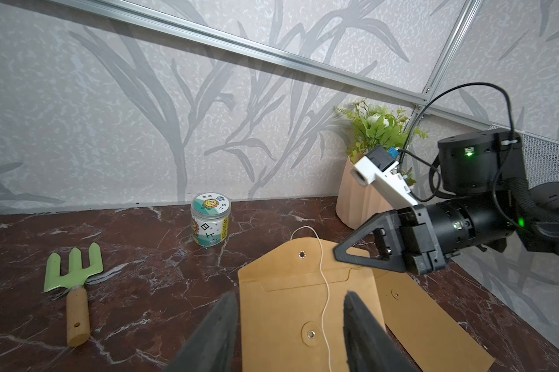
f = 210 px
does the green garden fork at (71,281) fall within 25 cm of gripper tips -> no
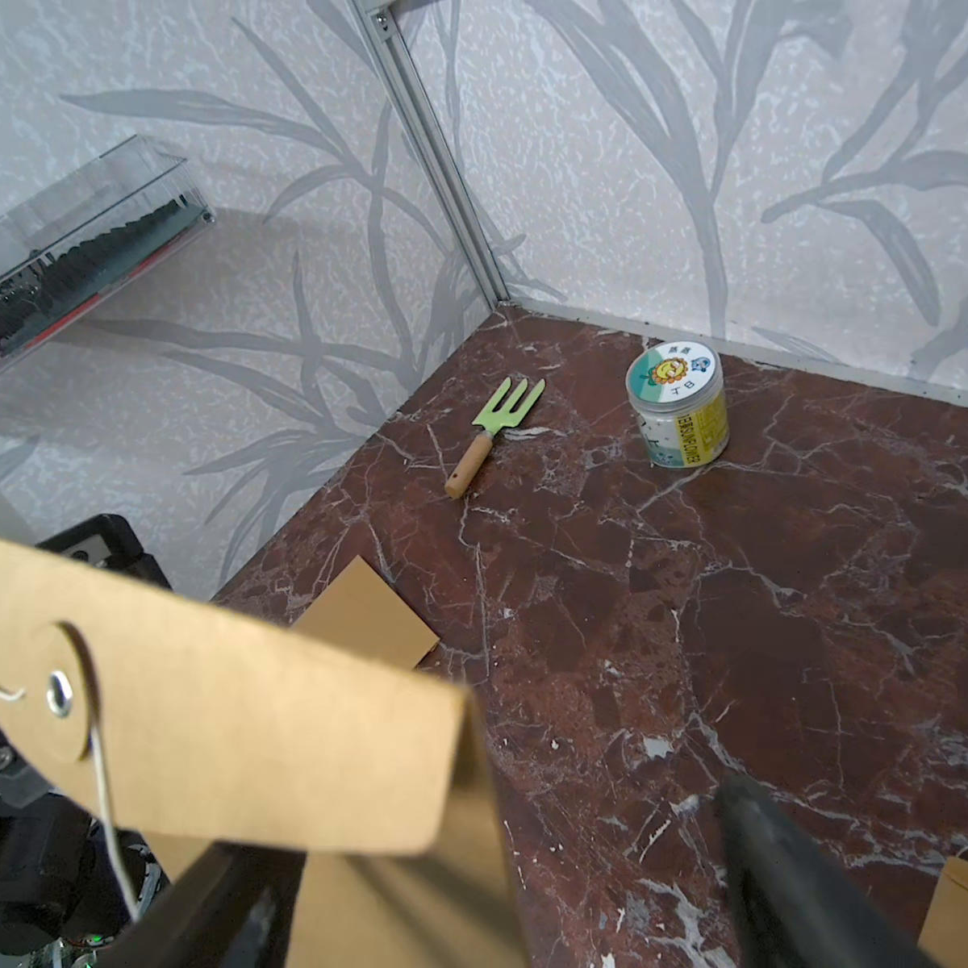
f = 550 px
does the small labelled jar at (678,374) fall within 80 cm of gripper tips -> yes
